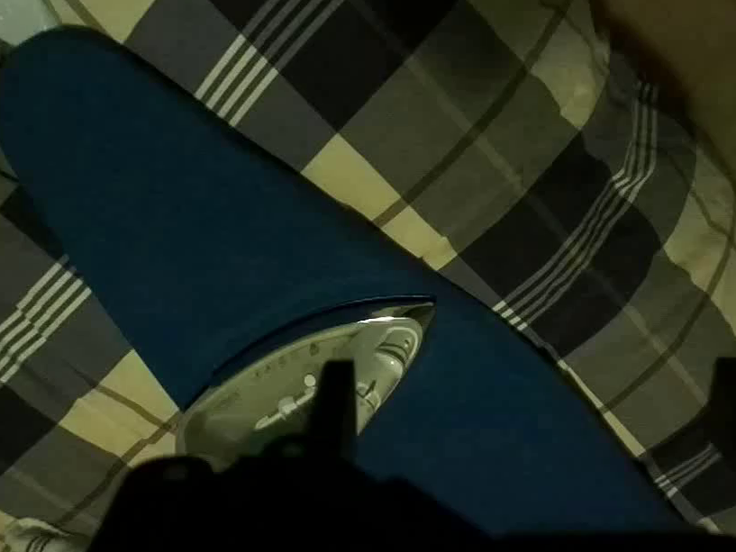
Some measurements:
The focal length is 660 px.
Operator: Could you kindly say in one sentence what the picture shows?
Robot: The picture shows a clothes iron on dark blue fabric, laid over a plaid cloth.
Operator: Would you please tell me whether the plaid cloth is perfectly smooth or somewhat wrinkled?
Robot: Somewhat wrinkled
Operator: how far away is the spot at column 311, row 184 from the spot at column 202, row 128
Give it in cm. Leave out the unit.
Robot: 9.2
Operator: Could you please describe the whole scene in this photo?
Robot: A pale clothes iron rests on a long piece of dark blue fabric, seen from above in dim light. Beneath it is a plaid cloth in grey, black and cream with white stripes. Dark silhouettes, probably parts of the gripper, cover the bottom of the view.
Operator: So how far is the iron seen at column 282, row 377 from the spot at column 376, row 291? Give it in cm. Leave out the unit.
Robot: 10.7
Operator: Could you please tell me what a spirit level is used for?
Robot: It is used to check whether a surface is perfectly horizontal or vertical.
